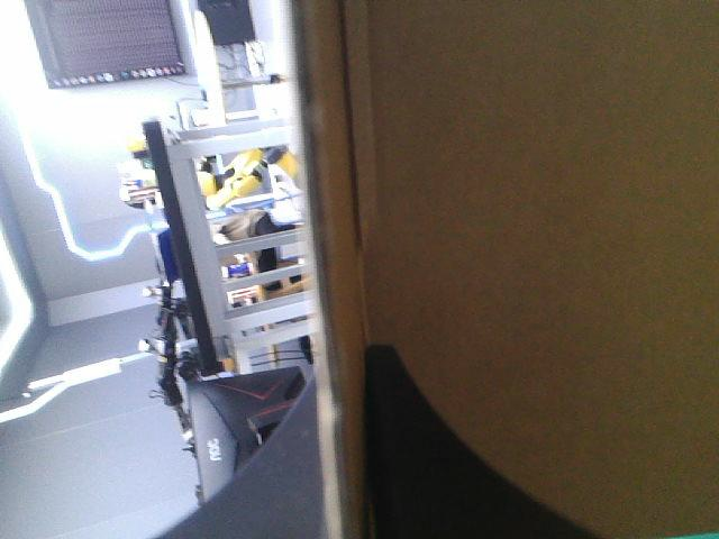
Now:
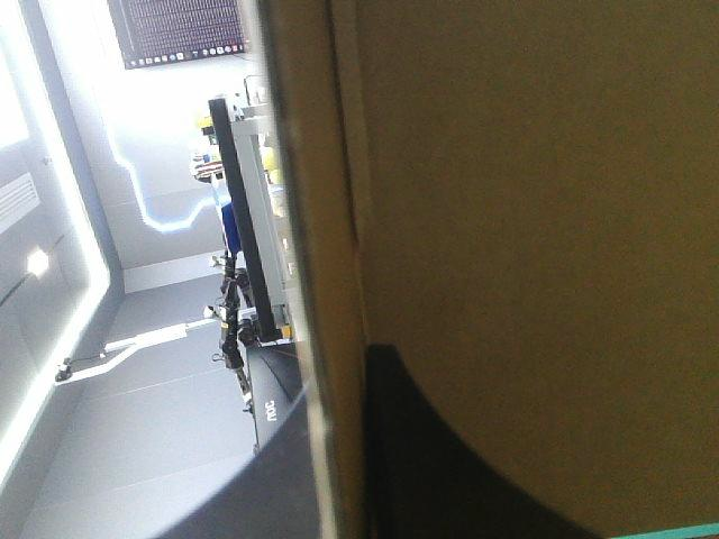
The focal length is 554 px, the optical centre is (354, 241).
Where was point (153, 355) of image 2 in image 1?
[82, 392]
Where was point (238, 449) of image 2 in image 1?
[179, 491]
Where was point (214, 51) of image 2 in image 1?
[144, 73]
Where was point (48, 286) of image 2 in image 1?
out of view
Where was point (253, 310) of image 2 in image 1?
[193, 342]
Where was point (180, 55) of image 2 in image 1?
[108, 76]
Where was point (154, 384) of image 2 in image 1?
[84, 424]
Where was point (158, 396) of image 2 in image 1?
[89, 437]
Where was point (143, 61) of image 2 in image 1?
[68, 81]
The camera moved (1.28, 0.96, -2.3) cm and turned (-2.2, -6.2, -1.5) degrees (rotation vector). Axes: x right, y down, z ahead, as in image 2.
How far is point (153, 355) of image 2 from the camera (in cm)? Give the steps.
Same point in image 1: (82, 392)
Lens distortion: small
Corrected for the turn = (82, 392) rotated by (2.2, 6.2, 1.5) degrees = (152, 357)
Shift in y = 357 − 355 = 2 px, too small to triangulate
Depth by eye ≈ 359.0 cm
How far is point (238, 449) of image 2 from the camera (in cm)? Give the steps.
Same point in image 1: (179, 491)
Lens distortion: small
Corrected for the turn = (179, 491) rotated by (2.2, 6.2, 1.5) degrees = (239, 456)
Shift in y = 456 − 449 = 7 px, too small to triangulate
Depth by eye ≈ 284.2 cm
